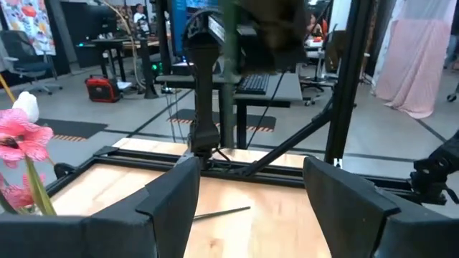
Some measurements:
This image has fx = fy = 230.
left-right and up-down from the gripper axis to the green stem near (41, 200) (inches; positive means left and up) = +6, -2
the white tulip left or right of hand = left
end effector to the white tulip axial (inches) = 10
